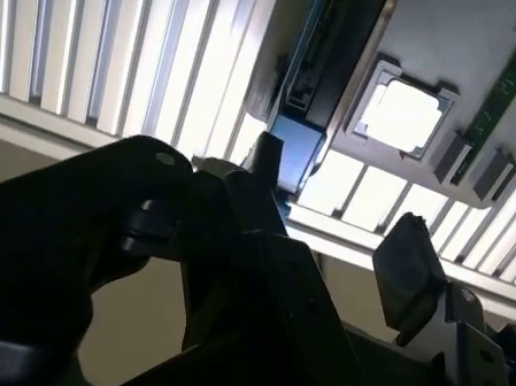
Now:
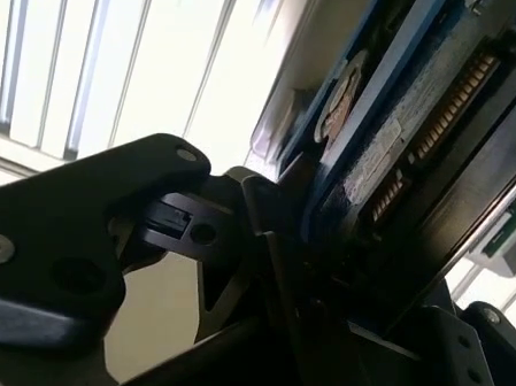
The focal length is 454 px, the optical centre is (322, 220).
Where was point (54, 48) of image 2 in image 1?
[76, 28]
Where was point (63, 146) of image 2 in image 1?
[85, 114]
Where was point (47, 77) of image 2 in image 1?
[71, 53]
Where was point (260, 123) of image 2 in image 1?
[250, 85]
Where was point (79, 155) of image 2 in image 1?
[99, 120]
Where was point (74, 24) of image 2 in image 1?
[92, 7]
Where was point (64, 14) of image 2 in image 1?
out of view
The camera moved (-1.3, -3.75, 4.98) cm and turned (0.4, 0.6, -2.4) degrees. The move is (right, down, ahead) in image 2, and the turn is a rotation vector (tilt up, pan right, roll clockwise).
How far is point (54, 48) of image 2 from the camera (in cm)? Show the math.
Match in image 1: (76, 28)
Lens distortion: small
Corrected for the turn = (76, 28) rotated by (-0.4, -0.6, 2.4) degrees = (79, 20)
Disparity in y = 20 - 48 = -28 px
Pixels from centre = 20 - 220 = -200 px
Depth = (focal length × move down - pixels from centre × move ahead) / disparity = (454 × (-3.75) - (-200) × 4.98) / (-28) = (-1702.5 - (-996)) / (-28) = -706.5 / (-28) = 25.2 cm
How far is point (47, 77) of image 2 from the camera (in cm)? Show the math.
Match in image 1: (71, 53)
Lens distortion: small
Corrected for the turn = (71, 53) rotated by (-0.4, -0.6, 2.4) degrees = (73, 45)
Disparity in y = 45 - 77 = -32 px
Pixels from centre = 45 - 220 = -175 px
Depth = (focal length × move down - pixels from centre × move ahead) / disparity = (454 × (-3.75) - (-175) × 4.98) / (-32) = (-1702.5 - (-871.5)) / (-32) = -831 / (-32) = 26.0 cm
